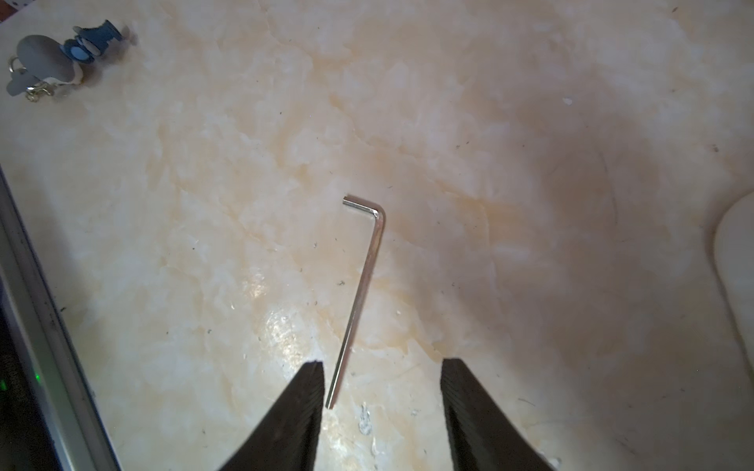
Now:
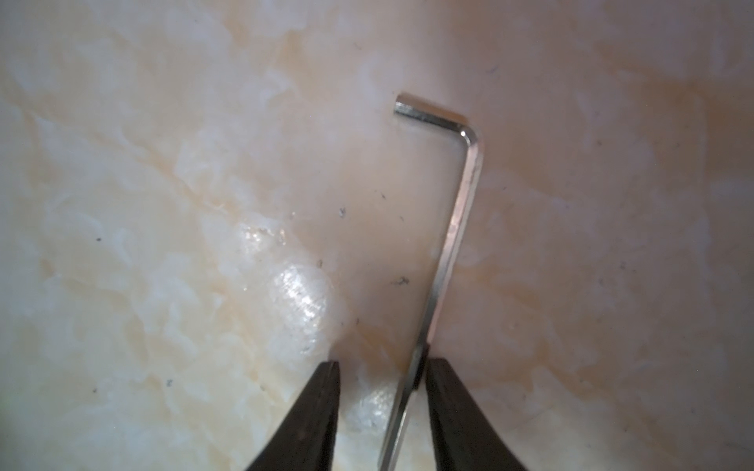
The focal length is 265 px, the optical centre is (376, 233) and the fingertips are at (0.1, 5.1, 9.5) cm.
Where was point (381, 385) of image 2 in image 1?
[325, 342]
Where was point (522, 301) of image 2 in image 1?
[402, 300]
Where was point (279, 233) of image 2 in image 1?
[283, 253]
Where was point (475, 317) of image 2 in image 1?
[378, 307]
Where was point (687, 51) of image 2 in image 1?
[475, 186]
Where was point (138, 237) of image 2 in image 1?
[213, 249]
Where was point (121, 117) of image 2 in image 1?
[219, 192]
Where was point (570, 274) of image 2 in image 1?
[426, 287]
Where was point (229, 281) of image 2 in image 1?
[253, 275]
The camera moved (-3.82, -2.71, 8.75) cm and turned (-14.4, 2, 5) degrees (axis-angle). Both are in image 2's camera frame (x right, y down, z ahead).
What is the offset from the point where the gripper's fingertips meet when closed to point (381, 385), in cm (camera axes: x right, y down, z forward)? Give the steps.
Same point in image 1: (325, 342)
Lens distortion: small
Corrected for the turn = (325, 342) rotated by (14.4, -2, -5) degrees = (325, 275)
Shift in y = 275 − 385 = -110 px
Pixels from centre = 275 − 233 = 42 px
Depth = (focal length × move down − pixels from centre × move ahead) ÷ shift = (265 × (-2.71) − 42 × 8.75) ÷ (-110) = (-718.15 − 367.5) ÷ (-110) = -1085.65 ÷ (-110) = 9.9 cm
Right of the camera ≈ 0.2 cm
Down from the camera ≈ 5.3 cm
From the fingertips = (right, down, depth) − fingertips = (0.2, 5.3, 9.9) − (0.1, 5.1, 9.5) = (0.1, 0.2, 0.4) cm
Between the fingers? yes
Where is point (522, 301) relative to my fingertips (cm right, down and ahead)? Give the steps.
Same point in image 1: (402, 300)
Lens distortion: small
Corrected for the turn = (402, 300) rotated by (14.4, -2, -5) degrees = (395, 230)
Shift in x = 395 − 522 = -127 px
Pixels from centre = 395 − 376 = 19 px
Depth = (focal length × move right − pixels from centre × move ahead) ÷ shift = (265 × (-3.82) − 19 × 8.75) ÷ (-127) = (-1012.3 − 166.25) ÷ (-127) = -1178.55 ÷ (-127) = 9.3 cm
Right of the camera ≈ 5.1 cm
Down from the camera ≈ 2.2 cm
From the fingertips = (right, down, depth) − fingertips = (5.1, 2.2, 9.3) − (0.1, 5.1, 9.5) = (5.0, -2.9, -0.2) cm
Between the fingers? no
